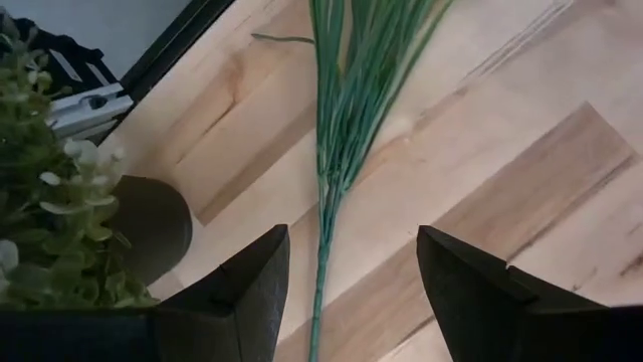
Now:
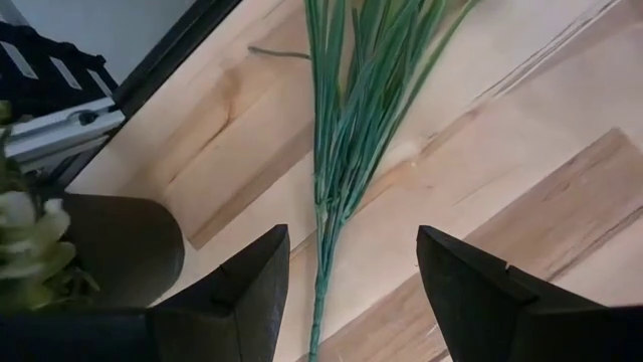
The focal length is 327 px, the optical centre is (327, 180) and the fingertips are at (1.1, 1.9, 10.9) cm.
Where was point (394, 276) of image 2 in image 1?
[391, 242]
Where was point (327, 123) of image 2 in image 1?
[328, 99]
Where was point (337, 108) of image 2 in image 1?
[337, 85]
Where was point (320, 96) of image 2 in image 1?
[323, 73]
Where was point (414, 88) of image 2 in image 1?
[407, 69]
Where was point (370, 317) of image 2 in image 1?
[369, 281]
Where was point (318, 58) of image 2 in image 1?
[321, 38]
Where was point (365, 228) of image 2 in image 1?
[364, 198]
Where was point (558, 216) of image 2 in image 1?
[537, 184]
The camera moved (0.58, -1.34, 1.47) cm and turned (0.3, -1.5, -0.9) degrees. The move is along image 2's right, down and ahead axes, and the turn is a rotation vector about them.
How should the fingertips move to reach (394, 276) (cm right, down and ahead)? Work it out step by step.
Match in image 1: (391, 242)
Lens distortion: small
Without the rotation = (391, 242) rotated by (-0.3, 1.5, 0.9) degrees = (399, 245)
Disparity in y = 245 - 276 = -31 px
Pixels from centre = 245 - 180 = 65 px
Depth = (focal length * move down - pixels from centre * move ahead) / disparity = (327 * (-1.34) - 65 * 1.47) / (-31) = (-438.18 - 95.55) / (-31) = -533.73 / (-31) = 17.2 cm
Right of the camera = (x - centre x) * depth / focal length = (394 - 327) * 17.2 / 327 = 3.5 cm
Down from the camera = (y - centre y) * depth / focal length = (276 - 180) * 17.2 / 327 = 5.0 cm
From the fingertips = (right, down, depth) - fingertips = (3.5, 5.0, 17.2) - (1.1, 1.9, 10.9) = (2.4, 3.1, 6.3) cm
Between the fingers? no
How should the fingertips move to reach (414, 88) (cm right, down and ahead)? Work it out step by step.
Match in image 1: (407, 69)
Lens distortion: small
Without the rotation = (407, 69) rotated by (-0.3, 1.5, 0.9) degrees = (418, 71)
Disparity in y = 71 - 88 = -17 px
Pixels from centre = 71 - 180 = -109 px
Depth = (focal length * move down - pixels from centre * move ahead) / disparity = (327 * (-1.34) - (-109) * 1.47) / (-17) = (-438.18 - (-160.23)) / (-17) = -277.95 / (-17) = 16.3 cm
Right of the camera = (x - centre x) * depth / focal length = (414 - 327) * 16.3 / 327 = 4.3 cm
Down from the camera = (y - centre y) * depth / focal length = (88 - 180) * 16.3 / 327 = -4.6 cm
From the fingertips = (right, down, depth) - fingertips = (4.3, -4.6, 16.3) - (1.1, 1.9, 10.9) = (3.2, -6.5, 5.4) cm
Between the fingers? no
